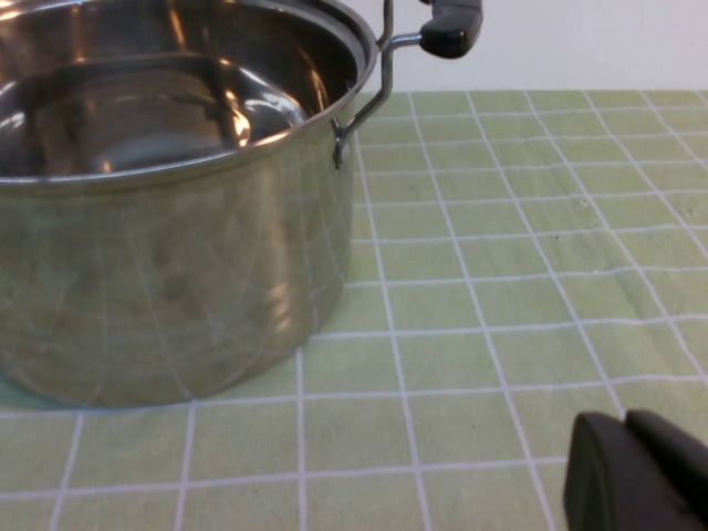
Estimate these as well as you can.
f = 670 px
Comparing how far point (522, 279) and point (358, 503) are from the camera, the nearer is point (358, 503).
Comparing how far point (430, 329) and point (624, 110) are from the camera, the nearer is point (430, 329).
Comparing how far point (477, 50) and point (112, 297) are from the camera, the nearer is point (112, 297).
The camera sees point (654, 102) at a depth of 537mm.
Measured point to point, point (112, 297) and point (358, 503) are 127mm apart.
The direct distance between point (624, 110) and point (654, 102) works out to 32mm.
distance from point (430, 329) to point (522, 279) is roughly 69mm
